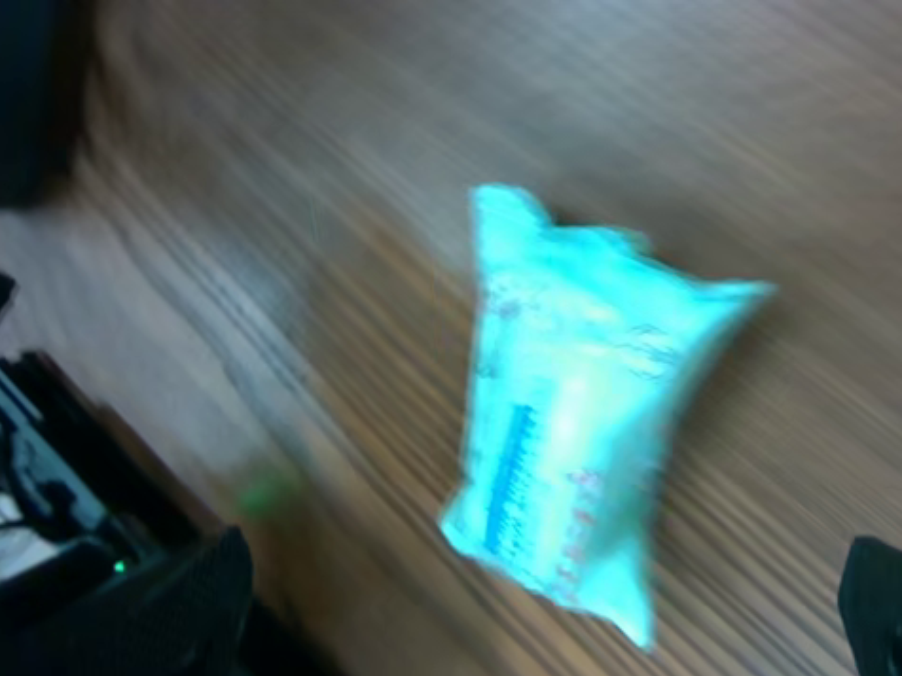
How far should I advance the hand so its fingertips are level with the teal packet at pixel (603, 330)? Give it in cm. 7.1
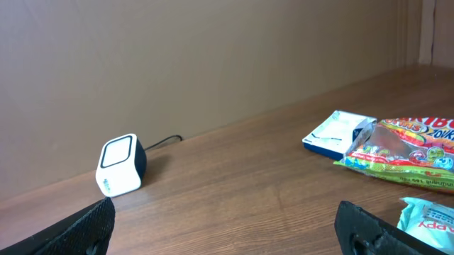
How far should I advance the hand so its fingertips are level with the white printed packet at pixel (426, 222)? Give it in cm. 8.2
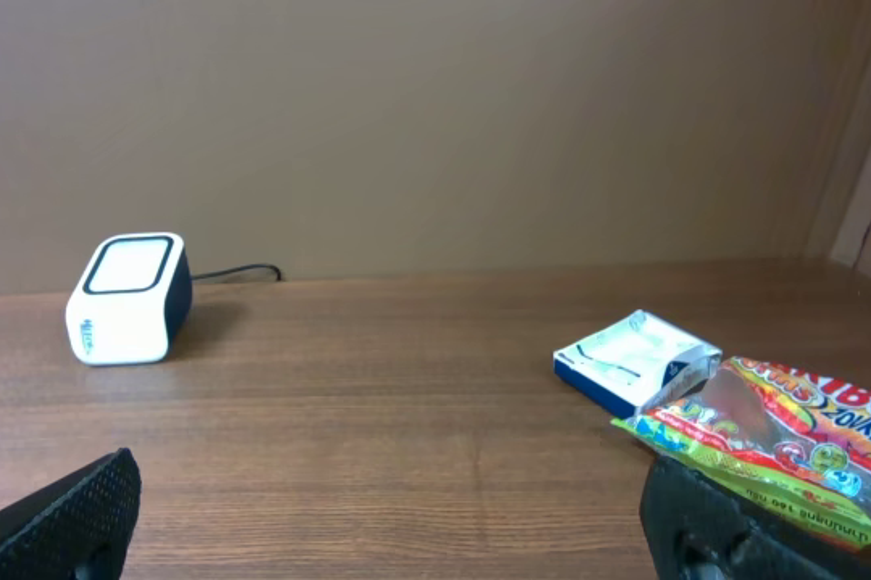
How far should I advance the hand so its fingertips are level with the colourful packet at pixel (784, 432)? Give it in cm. 20.4
